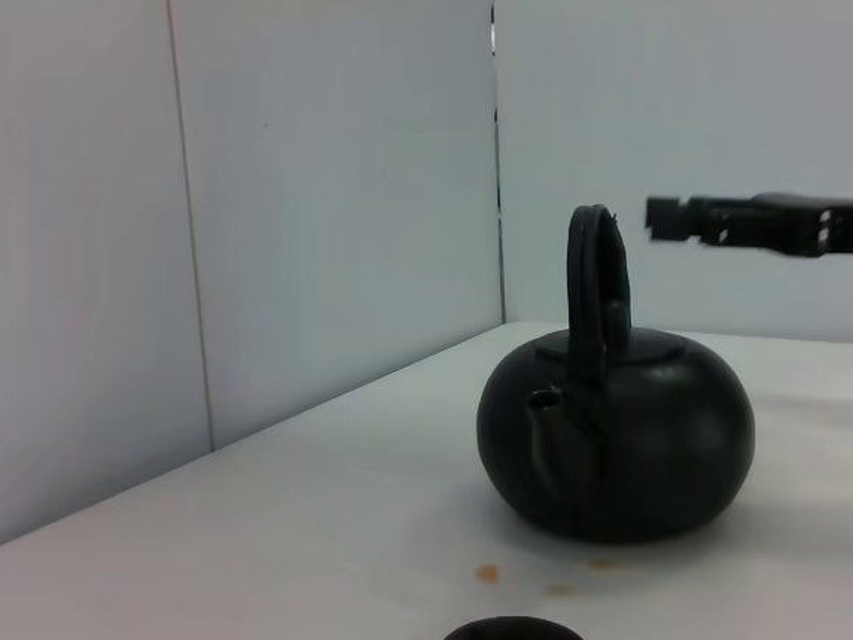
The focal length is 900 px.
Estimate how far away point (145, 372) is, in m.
0.564
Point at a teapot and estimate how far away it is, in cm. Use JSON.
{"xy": [618, 424], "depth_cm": 40.1}
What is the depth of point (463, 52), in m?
0.844
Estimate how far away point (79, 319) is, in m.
0.525
